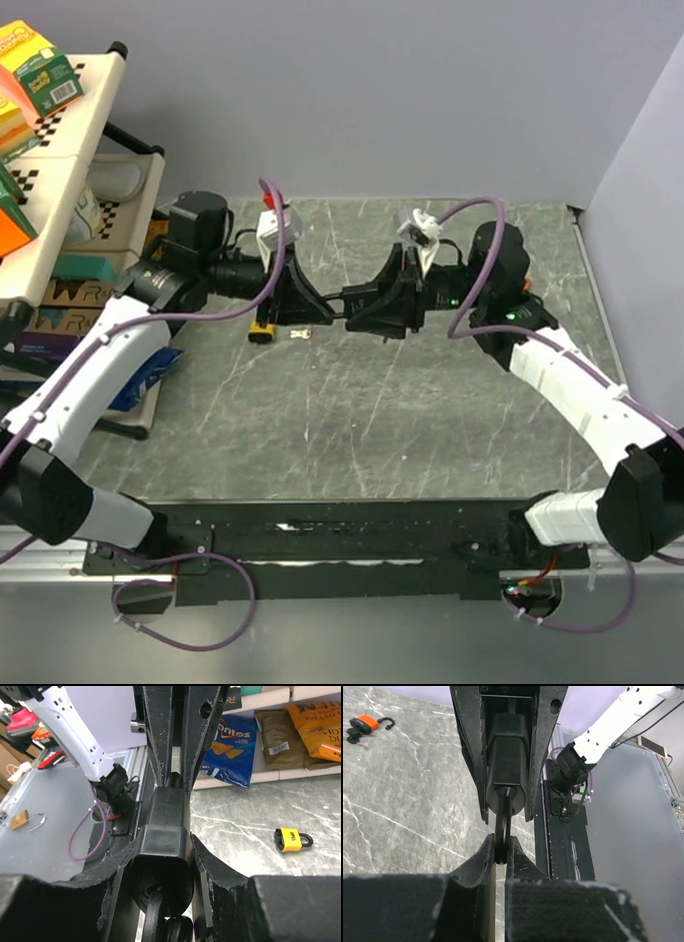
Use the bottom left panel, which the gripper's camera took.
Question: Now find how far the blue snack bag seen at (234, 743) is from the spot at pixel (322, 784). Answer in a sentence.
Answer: The distance is about 24.9 centimeters.

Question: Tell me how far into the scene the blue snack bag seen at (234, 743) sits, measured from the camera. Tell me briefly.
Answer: Estimated at 59.8 centimeters.

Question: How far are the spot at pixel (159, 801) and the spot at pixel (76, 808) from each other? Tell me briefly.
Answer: Close to 64.4 centimeters.

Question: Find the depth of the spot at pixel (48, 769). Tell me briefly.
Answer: Close to 87.6 centimeters.

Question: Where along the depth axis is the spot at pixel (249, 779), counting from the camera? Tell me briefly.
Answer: Around 53.2 centimeters.

